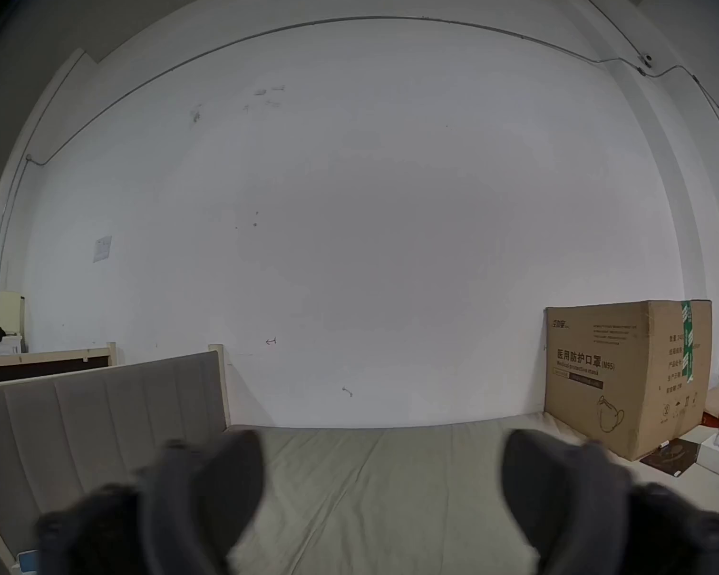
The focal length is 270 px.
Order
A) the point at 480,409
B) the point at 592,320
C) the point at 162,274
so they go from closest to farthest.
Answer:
the point at 592,320 < the point at 480,409 < the point at 162,274

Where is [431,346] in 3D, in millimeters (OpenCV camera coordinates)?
(302, 248, 1088)

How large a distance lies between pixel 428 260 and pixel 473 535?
0.999 metres

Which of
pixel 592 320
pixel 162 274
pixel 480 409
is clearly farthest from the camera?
pixel 162 274

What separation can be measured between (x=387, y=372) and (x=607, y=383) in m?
0.861

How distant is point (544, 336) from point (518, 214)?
0.595 meters

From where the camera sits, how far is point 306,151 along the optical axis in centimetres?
125.3

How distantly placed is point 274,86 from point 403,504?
2074mm

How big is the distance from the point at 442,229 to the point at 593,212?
3.054 feet

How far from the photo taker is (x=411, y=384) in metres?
1.074

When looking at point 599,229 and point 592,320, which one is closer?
point 592,320

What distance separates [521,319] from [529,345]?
0.130 metres

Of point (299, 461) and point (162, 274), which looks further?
point (162, 274)

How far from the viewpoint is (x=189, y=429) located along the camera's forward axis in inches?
31.05

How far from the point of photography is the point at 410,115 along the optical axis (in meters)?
1.236

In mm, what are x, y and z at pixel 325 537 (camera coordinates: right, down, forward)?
(-85, 513, 397)

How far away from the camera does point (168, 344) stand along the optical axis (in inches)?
46.89

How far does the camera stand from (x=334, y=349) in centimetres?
112.0

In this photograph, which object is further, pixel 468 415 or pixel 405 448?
pixel 468 415

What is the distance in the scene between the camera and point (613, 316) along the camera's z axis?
2.008 feet

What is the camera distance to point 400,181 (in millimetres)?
1191

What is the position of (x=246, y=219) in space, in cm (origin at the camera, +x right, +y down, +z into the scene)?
(-55.3, -33.7, 123.2)

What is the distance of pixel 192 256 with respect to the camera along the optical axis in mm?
1237
